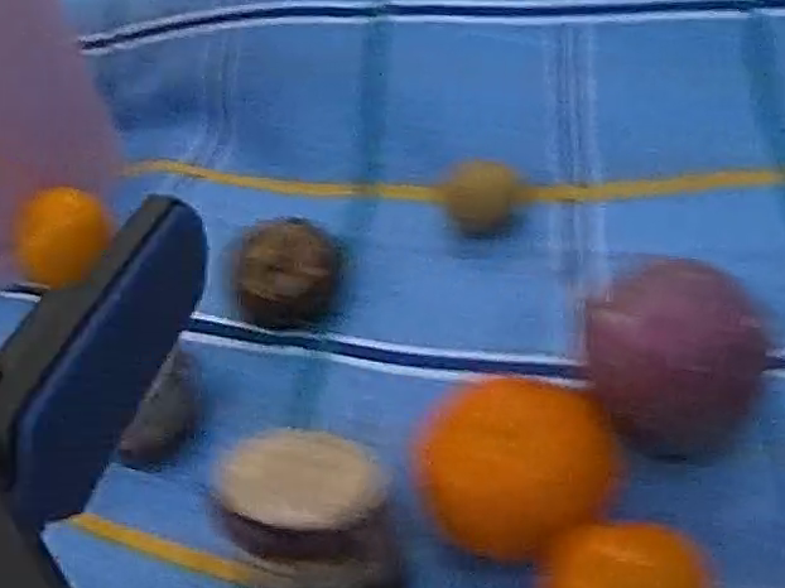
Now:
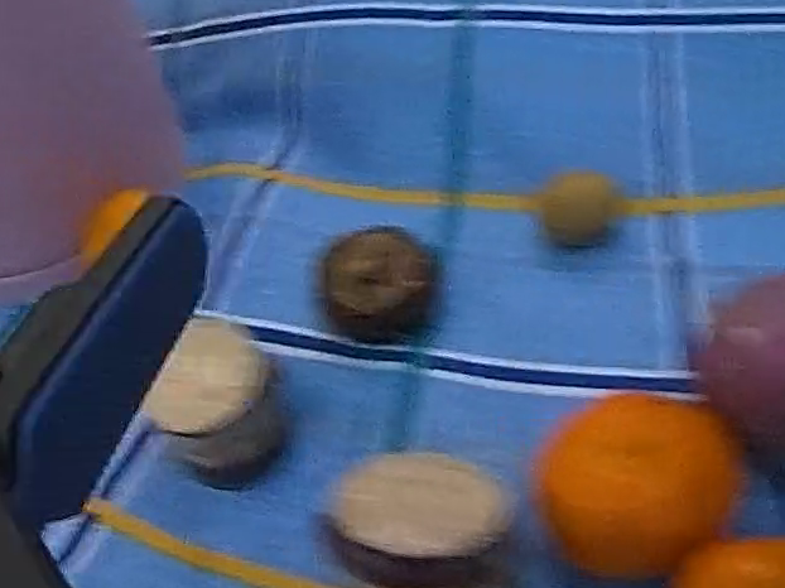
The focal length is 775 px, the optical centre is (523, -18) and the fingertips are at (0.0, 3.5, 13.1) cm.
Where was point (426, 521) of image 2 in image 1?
[302, 495]
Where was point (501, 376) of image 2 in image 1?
[402, 362]
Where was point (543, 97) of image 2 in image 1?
[454, 90]
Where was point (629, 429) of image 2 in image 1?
[510, 413]
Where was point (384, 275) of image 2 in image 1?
[287, 264]
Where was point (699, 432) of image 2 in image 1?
[575, 416]
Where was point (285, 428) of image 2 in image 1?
[196, 412]
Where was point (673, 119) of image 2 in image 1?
[581, 108]
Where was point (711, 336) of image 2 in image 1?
[588, 321]
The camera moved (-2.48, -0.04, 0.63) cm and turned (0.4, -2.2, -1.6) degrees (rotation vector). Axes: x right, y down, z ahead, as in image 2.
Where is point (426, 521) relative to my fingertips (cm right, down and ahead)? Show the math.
In image 1: (302, 495)
Lens distortion: too large to triangulate
Estimated depth: about 12.5 cm
Right of the camera: about -1.9 cm
Down from the camera: about 10.6 cm
From the fingertips = (right, down, depth) - fingertips = (-1.9, 10.6, 12.5) - (0.0, 3.5, 13.1) = (-1.9, 7.1, -0.6) cm
Would the fingertips close on that exact spot? no
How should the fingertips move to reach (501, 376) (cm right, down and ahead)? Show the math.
In image 1: (402, 362)
Lens distortion: too large to triangulate
Estimated depth: about 19.9 cm
Right of the camera: about -0.6 cm
Down from the camera: about 11.1 cm
From the fingertips = (right, down, depth) - fingertips = (-0.6, 11.1, 19.9) - (0.0, 3.5, 13.1) = (-0.6, 7.6, 6.8) cm
Would the fingertips close on that exact spot? no
